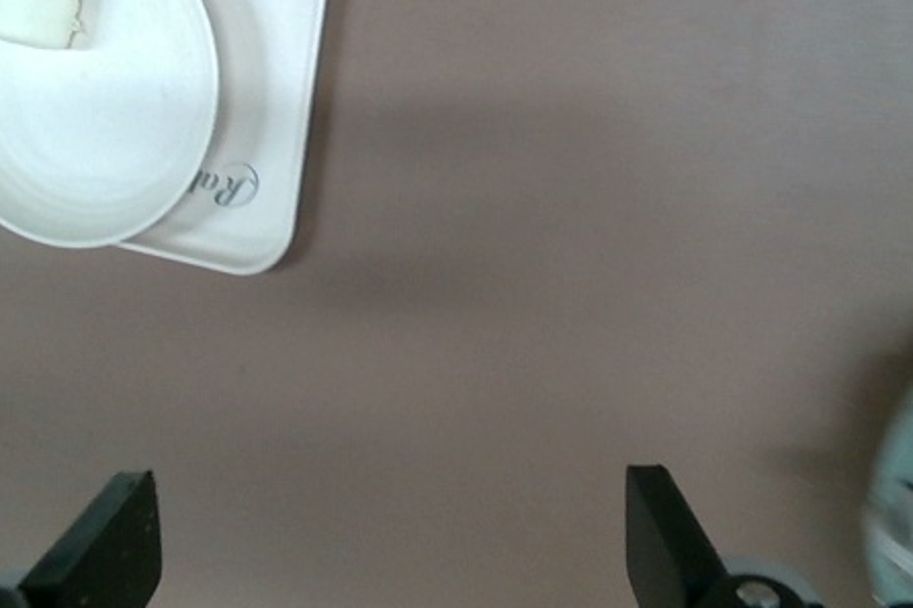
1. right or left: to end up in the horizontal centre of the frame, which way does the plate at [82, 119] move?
right
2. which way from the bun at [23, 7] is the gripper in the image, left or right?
right
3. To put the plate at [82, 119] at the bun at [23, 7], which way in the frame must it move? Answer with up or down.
up
